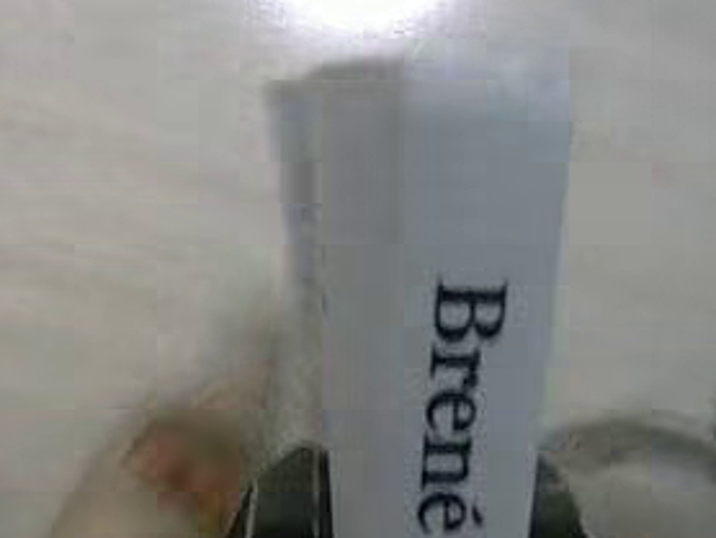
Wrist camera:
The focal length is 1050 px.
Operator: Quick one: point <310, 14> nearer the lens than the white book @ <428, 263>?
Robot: no
